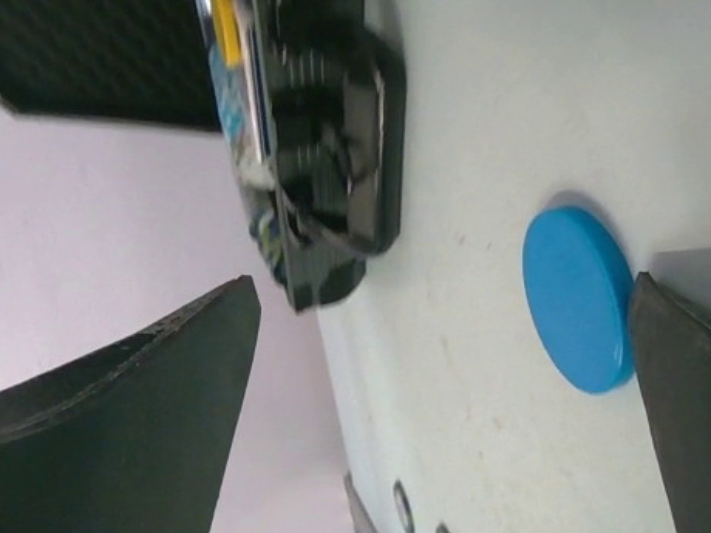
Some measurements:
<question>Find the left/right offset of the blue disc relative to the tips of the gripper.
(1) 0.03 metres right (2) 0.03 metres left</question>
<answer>1</answer>
